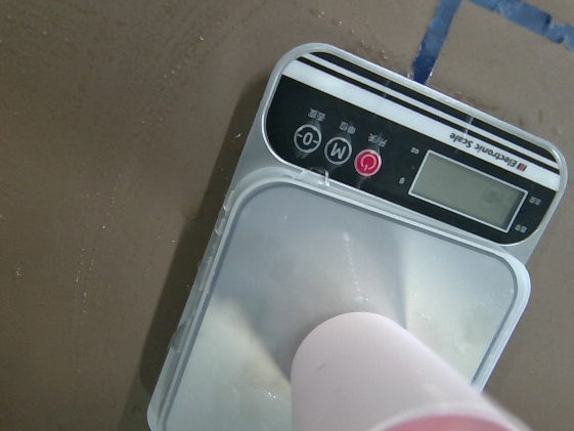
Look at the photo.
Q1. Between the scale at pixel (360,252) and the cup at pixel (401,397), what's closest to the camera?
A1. cup

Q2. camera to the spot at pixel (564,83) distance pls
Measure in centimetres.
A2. 23.3

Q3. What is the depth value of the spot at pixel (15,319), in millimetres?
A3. 232

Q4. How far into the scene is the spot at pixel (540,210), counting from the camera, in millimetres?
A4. 228

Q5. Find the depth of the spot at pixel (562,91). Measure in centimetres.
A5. 23.4

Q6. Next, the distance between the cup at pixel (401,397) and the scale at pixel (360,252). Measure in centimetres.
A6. 7.5

